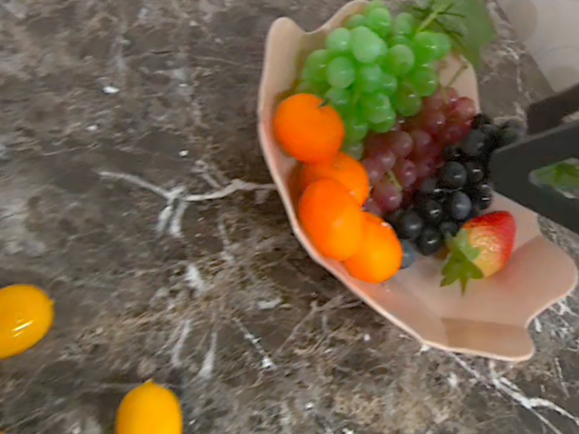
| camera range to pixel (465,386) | 400mm |
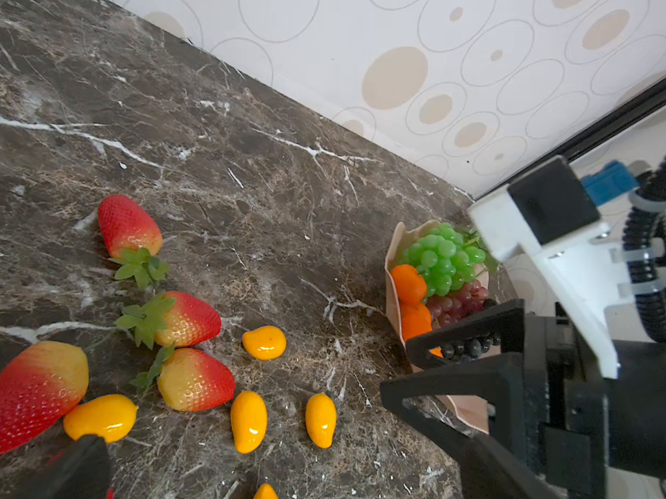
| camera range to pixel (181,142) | 362mm |
